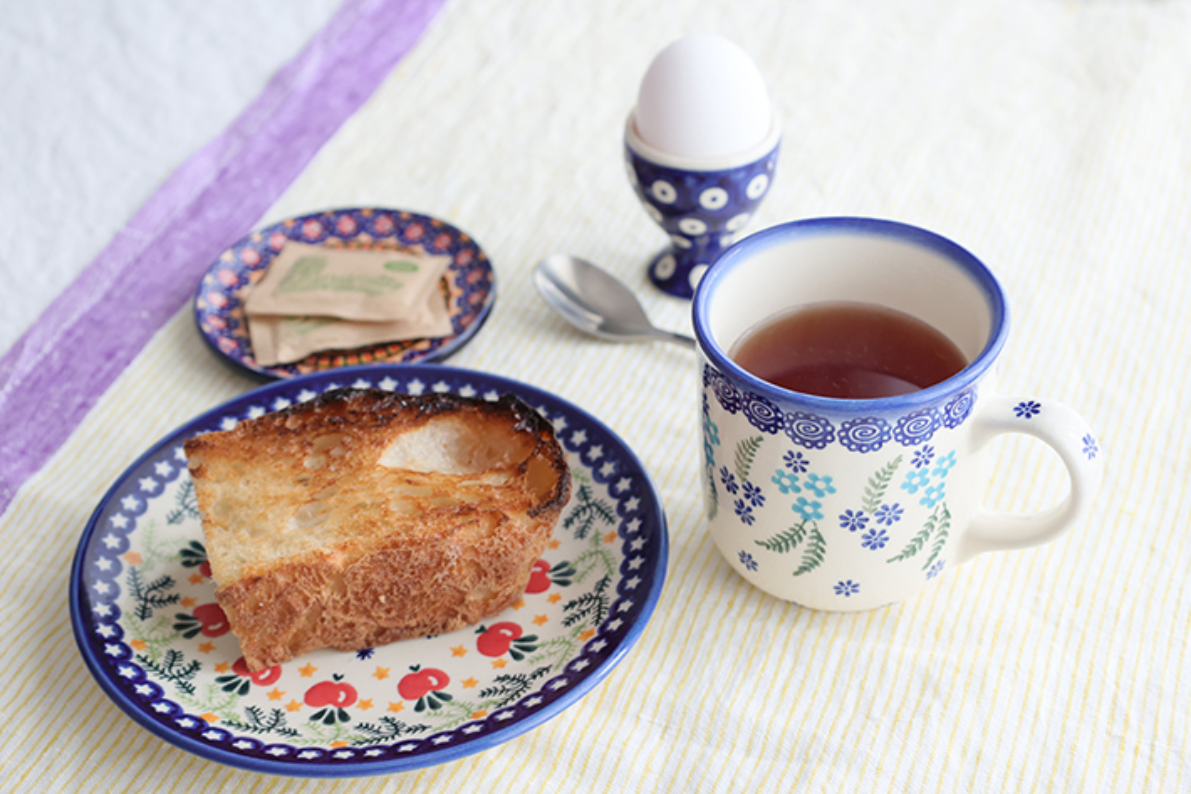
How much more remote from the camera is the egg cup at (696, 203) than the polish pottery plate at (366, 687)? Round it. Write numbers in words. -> four inches
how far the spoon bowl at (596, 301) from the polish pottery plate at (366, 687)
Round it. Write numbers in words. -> seven inches
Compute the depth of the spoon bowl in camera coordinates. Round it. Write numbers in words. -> twenty-two inches
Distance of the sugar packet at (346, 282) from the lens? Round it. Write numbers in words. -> twenty-two inches
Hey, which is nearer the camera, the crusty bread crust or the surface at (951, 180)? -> the crusty bread crust
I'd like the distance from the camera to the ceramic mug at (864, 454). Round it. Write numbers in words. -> sixteen inches
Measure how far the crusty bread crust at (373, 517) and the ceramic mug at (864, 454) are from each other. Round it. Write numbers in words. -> five inches
